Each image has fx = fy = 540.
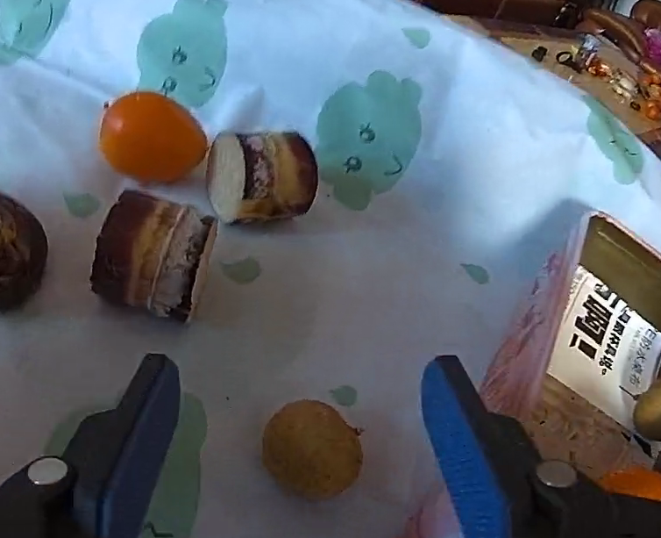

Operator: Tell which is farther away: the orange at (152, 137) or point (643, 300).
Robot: Point (643, 300)
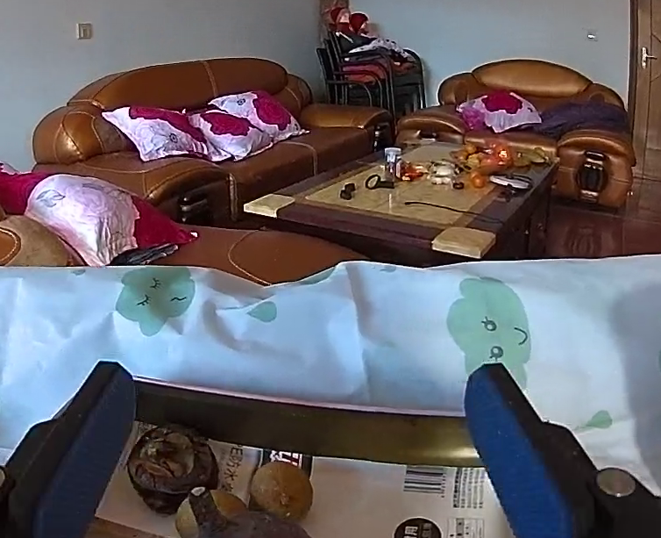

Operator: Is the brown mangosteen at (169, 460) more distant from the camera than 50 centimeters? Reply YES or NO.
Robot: NO
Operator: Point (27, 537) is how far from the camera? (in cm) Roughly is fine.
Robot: 6 centimeters
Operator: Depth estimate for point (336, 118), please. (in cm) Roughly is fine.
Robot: 344 centimeters
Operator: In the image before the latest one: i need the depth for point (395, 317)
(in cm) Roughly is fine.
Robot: 19 centimeters
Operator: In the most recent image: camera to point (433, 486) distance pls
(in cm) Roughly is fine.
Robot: 22 centimeters
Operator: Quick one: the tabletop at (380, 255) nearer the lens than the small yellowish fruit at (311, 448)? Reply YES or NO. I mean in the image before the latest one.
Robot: NO
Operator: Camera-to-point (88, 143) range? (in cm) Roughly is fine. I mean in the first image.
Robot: 20 centimeters
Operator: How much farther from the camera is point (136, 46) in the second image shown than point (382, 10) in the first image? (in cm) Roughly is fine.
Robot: 256 centimeters
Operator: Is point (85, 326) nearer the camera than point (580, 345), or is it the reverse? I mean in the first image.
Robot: Point (85, 326)
